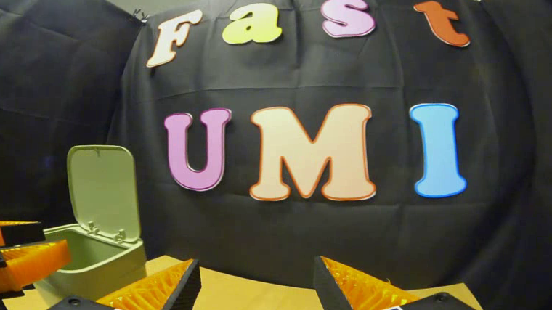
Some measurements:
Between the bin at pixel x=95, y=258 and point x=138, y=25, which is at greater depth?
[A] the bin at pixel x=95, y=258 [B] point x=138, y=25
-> [B]
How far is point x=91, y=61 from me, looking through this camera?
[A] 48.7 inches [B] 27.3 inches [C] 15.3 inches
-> [B]
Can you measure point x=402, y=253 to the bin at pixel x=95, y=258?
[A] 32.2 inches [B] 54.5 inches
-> [A]
